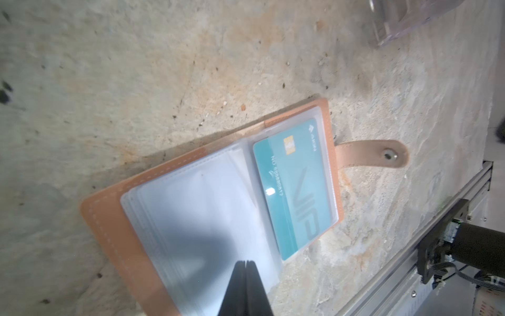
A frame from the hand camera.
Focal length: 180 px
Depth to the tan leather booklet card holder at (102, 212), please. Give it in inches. Approximately 3.2 in.
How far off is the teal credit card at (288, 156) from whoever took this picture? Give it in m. About 0.123 m from the camera.
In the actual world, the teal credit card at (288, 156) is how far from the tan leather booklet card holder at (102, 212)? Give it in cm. Roughly 10.8 cm in a straight line.
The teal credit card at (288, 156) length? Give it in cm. My estimate is 9.0 cm.
